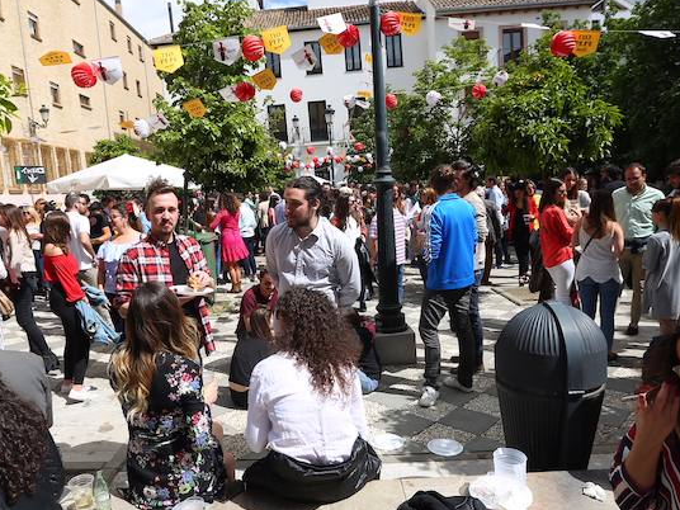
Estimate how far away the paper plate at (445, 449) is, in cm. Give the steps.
Edges: (426, 447), (463, 447)
Real size ≈ 26.3 cm
Size in pixels = 463 - 426 = 37 px
Focal length ≈ 550 px
Depth = focal length × real size / size in pixels = 550 × 26.3 / 37 = 390.9 cm
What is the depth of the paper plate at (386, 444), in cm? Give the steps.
Edges: (370, 440), (404, 447)
Real size ≈ 25.9 cm
Size in pixels = √((404 - 370)² + (447 - 440)²) = 35 px
Depth = focal length × real size / size in pixels = 550 × 25.9 / 35 = 407.0 cm
